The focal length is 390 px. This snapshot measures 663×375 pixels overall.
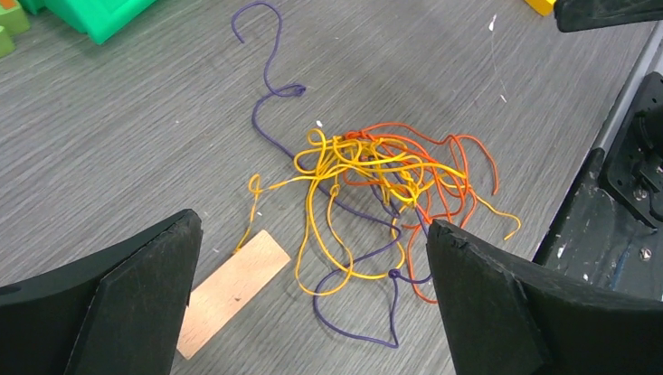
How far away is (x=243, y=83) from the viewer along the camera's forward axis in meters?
0.270

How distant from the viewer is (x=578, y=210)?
0.343 metres

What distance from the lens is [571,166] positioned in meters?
0.360

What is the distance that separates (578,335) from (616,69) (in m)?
0.497

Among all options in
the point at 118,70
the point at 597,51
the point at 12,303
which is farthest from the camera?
the point at 597,51

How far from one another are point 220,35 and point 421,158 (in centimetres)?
17.1

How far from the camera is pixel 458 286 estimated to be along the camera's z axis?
4.60 inches

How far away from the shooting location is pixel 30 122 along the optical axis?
214 millimetres

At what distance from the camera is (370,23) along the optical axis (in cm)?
33.0

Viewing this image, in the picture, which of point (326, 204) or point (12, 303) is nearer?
point (12, 303)

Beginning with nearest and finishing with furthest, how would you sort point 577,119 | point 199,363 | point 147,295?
1. point 147,295
2. point 199,363
3. point 577,119

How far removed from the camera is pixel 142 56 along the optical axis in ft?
0.820

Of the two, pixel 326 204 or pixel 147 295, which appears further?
pixel 326 204

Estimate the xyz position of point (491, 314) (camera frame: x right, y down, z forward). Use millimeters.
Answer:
(38, 30, 95)

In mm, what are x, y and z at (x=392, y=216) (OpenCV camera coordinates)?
(42, 20, 276)

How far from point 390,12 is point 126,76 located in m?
0.226

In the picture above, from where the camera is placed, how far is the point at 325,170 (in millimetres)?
263

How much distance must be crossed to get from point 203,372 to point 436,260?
0.474 feet

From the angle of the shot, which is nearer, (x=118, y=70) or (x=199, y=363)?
(x=199, y=363)

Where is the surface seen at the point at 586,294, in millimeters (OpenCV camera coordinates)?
(50, 21, 77)

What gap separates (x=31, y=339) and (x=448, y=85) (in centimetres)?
33.6

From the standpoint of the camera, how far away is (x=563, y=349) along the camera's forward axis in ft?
0.224

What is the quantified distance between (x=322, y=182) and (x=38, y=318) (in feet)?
0.690
